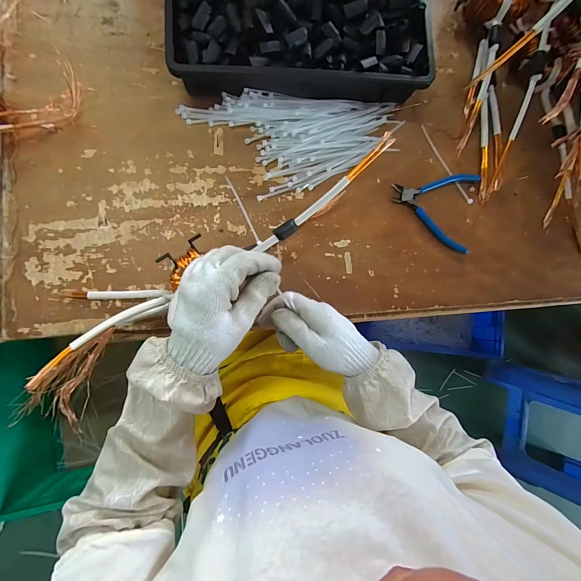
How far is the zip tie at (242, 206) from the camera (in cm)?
43.5
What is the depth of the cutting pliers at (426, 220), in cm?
46.7
